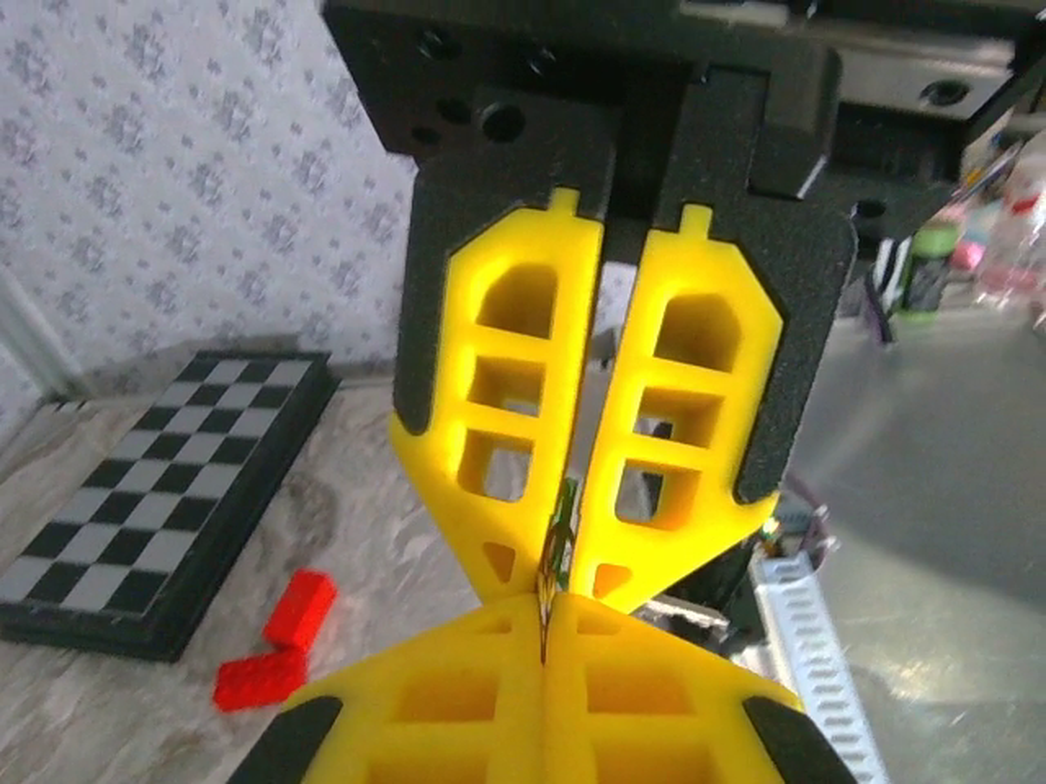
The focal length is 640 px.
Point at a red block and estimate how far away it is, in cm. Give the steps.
Position in the image: (299, 613)
Edge pixels: (283, 645), (320, 572)
Size in pixels = √((320 − 283)² + (645 − 572)²) = 82 px
Physical size ≈ 6.1 cm
Depth = focal length × physical size ÷ size in pixels = 640 × 6.1 ÷ 82 = 47.6 cm
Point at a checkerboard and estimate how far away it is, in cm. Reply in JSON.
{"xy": [121, 575], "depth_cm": 53.3}
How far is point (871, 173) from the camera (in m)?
0.103
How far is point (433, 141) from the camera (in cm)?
11.2
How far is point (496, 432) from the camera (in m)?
0.089
